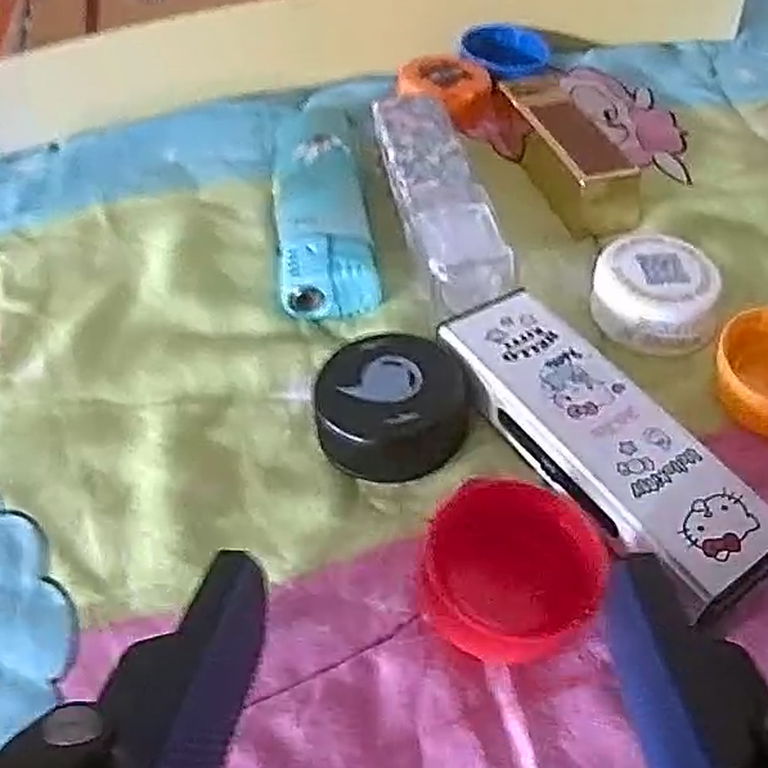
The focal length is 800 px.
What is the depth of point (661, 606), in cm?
9.7
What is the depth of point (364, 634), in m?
0.126
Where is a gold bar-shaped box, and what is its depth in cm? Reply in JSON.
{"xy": [574, 164], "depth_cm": 19.6}
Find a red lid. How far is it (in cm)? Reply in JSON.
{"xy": [510, 558], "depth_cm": 12.5}
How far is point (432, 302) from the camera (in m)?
0.174
